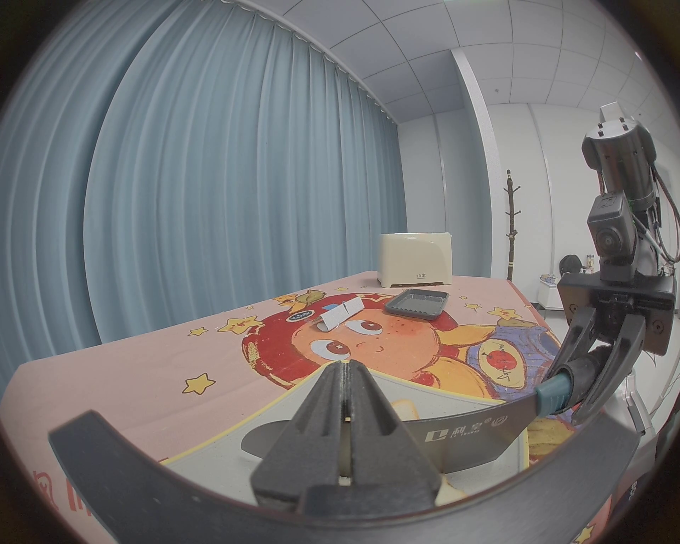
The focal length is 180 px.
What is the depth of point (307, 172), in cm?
116.5
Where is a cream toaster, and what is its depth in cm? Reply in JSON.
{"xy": [412, 258], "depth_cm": 52.0}
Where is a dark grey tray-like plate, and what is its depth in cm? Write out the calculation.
Position in the image: (414, 303)
Endpoints: (392, 299), (444, 307)
Size in pixels = √((444 − 392)² + (307 − 299)²) = 53 px
True size ≈ 11.0 cm
Distance from the camera = focal length × true size / size in pixels = 180 × 11.0 / 53 = 37.4 cm
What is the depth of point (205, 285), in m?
0.747
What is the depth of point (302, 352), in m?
0.226
